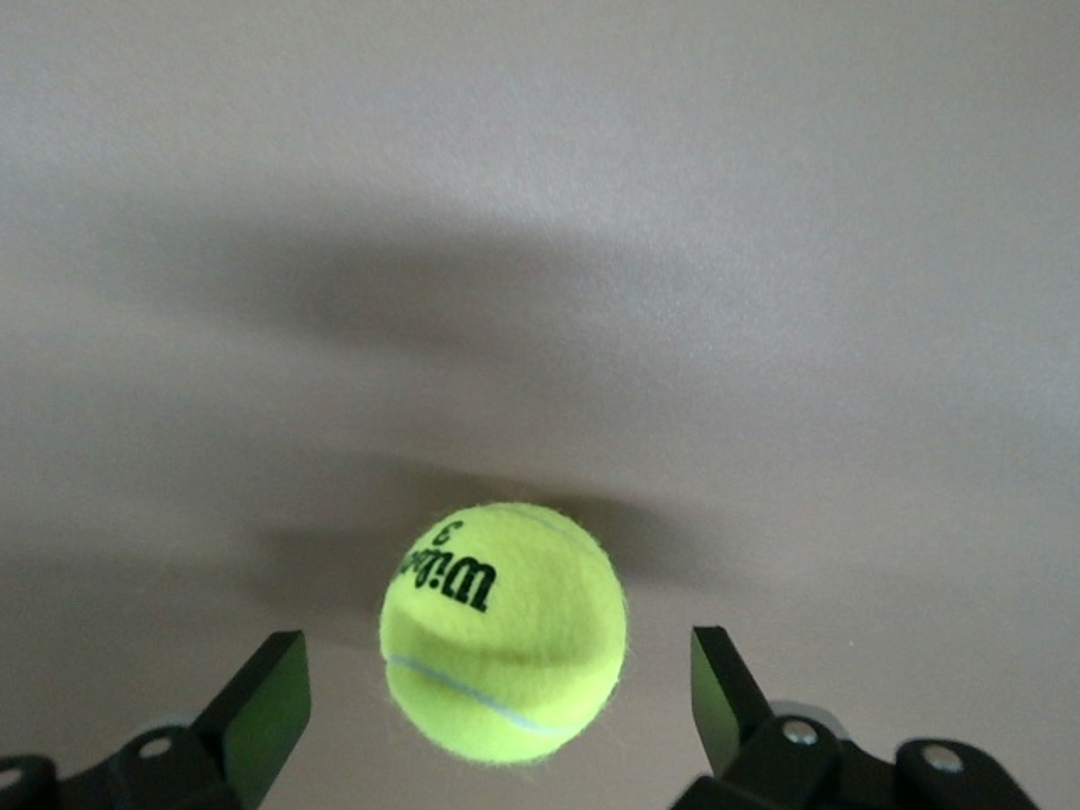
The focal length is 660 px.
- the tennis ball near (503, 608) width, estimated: 6.4 cm.
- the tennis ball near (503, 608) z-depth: 15.5 cm.
